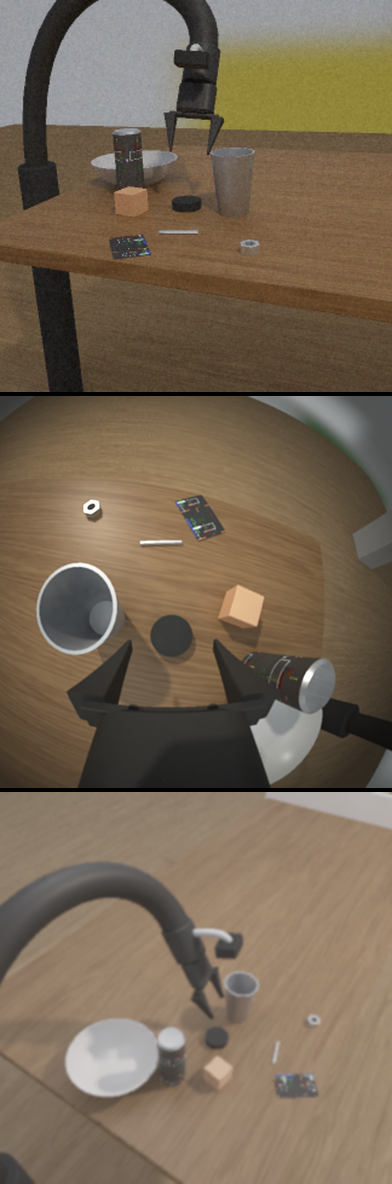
camera-nearest of the bowl seen at (285, 738) and the cup seen at (78, 609) ... cup
closer to viewer the card seen at (200, 518) vs the can seen at (296, 679) ... can
depth order the nut seen at (91, 506) vs the point at (357, 666) - farther ... point at (357, 666)
the cap seen at (172, 635) depth estimate (m) ... 0.223
camera-nearest of the cube seen at (242, 607) and the point at (253, 472) ... cube seen at (242, 607)
closer: the point at (72, 623) or the point at (157, 694) ... point at (72, 623)
